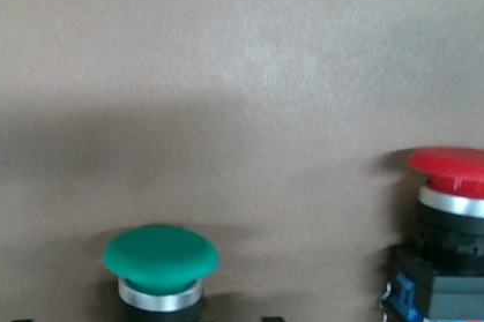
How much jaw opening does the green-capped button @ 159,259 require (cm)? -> 3.7 cm
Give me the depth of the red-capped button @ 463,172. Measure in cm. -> 13.5 cm
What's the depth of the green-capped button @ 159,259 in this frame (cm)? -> 14.2 cm
